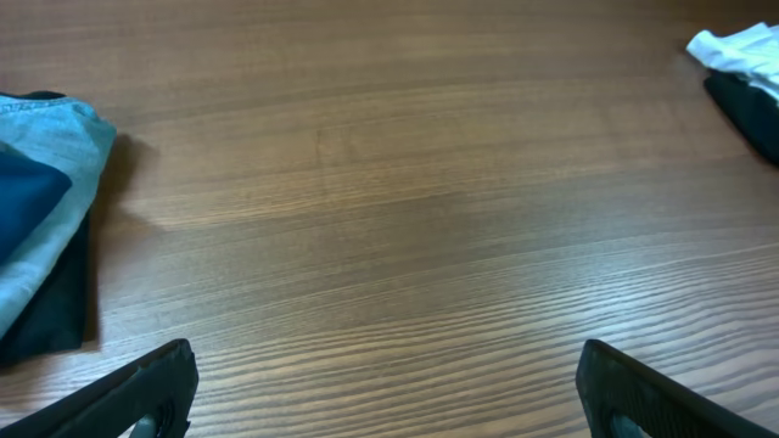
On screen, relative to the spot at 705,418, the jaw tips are higher.
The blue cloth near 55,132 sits 12.9 in from the camera.
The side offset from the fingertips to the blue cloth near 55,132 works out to 11.1 in left.
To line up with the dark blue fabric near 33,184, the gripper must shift left.
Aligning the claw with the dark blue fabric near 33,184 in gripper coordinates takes 10.1 in left and 1.1 in down.
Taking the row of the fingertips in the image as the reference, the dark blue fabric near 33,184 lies above it.
